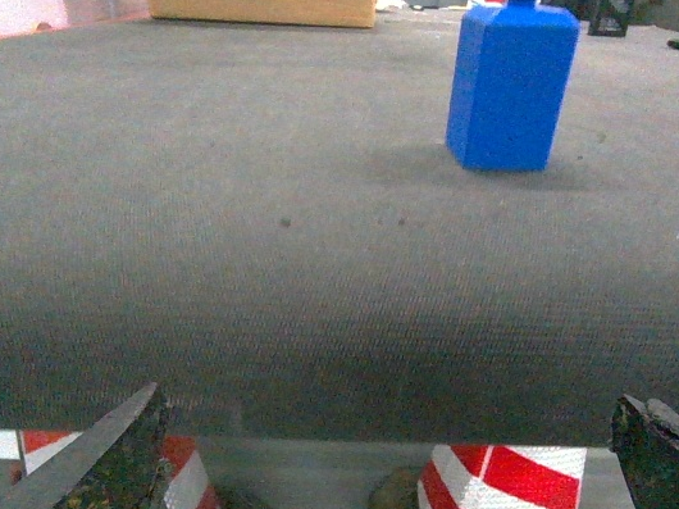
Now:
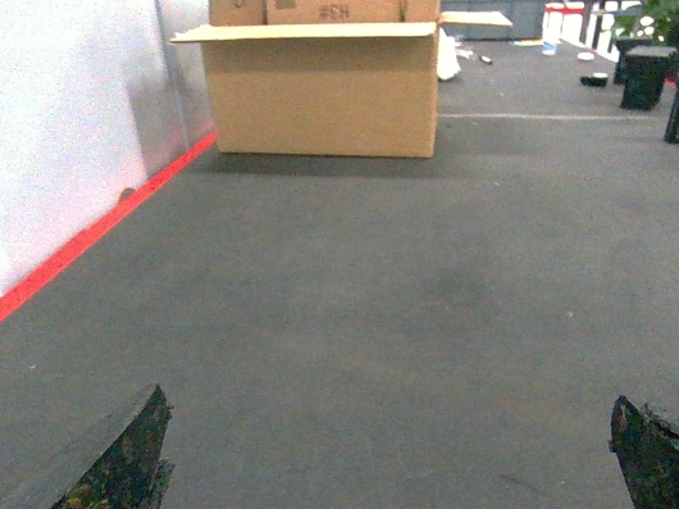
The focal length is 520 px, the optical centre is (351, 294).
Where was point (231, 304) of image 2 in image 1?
[169, 62]
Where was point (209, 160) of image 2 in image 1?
[138, 21]
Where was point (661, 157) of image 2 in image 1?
[587, 40]
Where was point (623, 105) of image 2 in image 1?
hidden
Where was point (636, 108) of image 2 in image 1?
hidden
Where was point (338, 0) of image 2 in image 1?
out of view
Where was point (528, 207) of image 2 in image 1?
hidden
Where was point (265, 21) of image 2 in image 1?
out of view
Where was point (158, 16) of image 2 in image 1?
out of view
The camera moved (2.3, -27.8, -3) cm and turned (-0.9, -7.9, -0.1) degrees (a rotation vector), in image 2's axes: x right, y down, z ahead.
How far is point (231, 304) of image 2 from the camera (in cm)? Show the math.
In image 1: (169, 62)
Lens distortion: small
Corrected for the turn = (169, 62) rotated by (0.9, 7.9, 0.1) degrees = (246, 61)
Disparity in y = 61 - 304 = -243 px
Pixels from centre = 61 - 294 = -233 px
Depth = (focal length × move down - pixels from centre × move ahead) / disparity = (520 × (-27.8) - (-233) × (-3)) / (-243) = (-14456 - 699) / (-243) = -15155 / (-243) = 62.4 cm
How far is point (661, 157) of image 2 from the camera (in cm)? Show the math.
In image 1: (587, 40)
Lens distortion: small
Corrected for the turn = (587, 40) rotated by (0.9, 7.9, 0.1) degrees = (683, 10)
Disparity in y = 10 - 157 = -147 px
Pixels from centre = 10 - 294 = -284 px
Depth = (focal length × move down - pixels from centre × move ahead) / disparity = (520 × (-27.8) - (-284) × (-3)) / (-147) = (-14456 - 852) / (-147) = -15308 / (-147) = 104.1 cm
